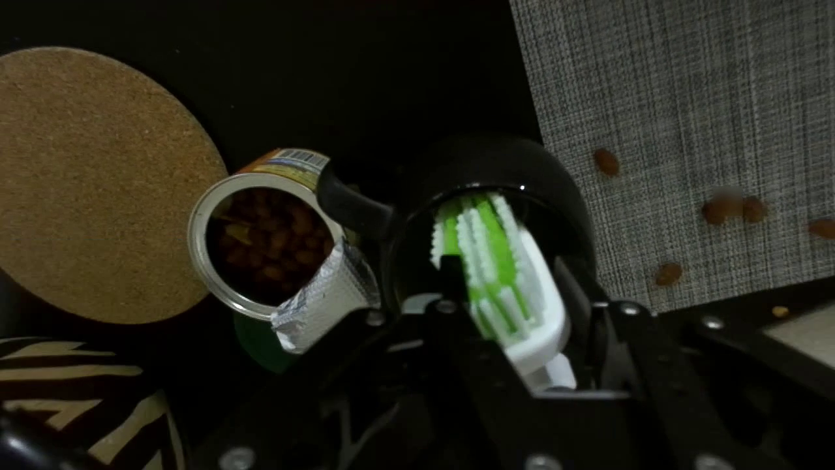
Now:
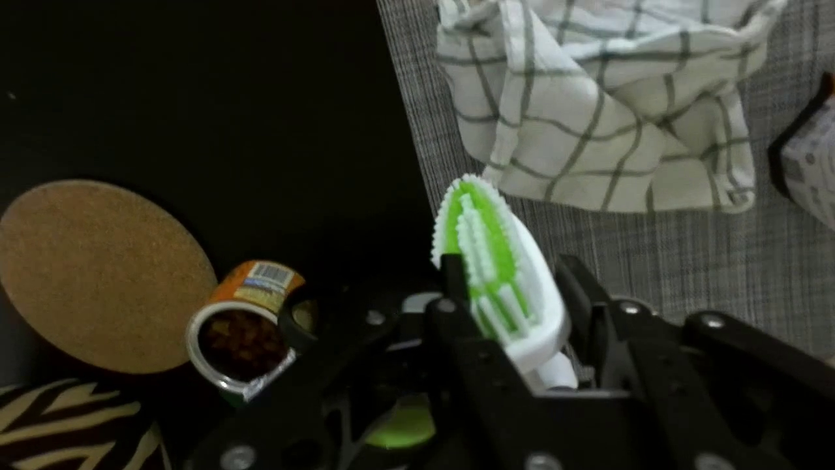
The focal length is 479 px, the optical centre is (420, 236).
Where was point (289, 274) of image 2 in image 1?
[325, 160]
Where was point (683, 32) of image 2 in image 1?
out of view
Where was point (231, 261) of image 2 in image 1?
[248, 152]
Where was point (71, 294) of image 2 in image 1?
[45, 215]
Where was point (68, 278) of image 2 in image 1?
[40, 191]
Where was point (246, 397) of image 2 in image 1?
[275, 324]
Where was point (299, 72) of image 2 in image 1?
out of view
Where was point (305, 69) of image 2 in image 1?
out of view
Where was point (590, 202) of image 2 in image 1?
out of view
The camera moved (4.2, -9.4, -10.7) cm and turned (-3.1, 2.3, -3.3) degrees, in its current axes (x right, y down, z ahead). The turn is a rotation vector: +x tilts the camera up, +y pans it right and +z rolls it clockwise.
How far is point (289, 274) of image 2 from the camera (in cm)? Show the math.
In image 1: (325, 160)
Lens distortion: small
With the camera's turn undone = (325, 160) rotated by (3.1, -2.3, 3.3) degrees = (309, 126)
Disparity in y = 126 - 274 = -148 px
Pixels from centre = 126 - 236 = -110 px
Depth = (focal length × move down - pixels from centre × move ahead) / disparity = (479 × (-9.4) - (-110) × (-10.7)) / (-148) = (-4502.6 - 1177) / (-148) = -5679.6 / (-148) = 38.4 cm
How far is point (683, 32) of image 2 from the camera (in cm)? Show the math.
In image 1: out of view, so can't triangulate
Depth by eye ≈ 21.6 cm
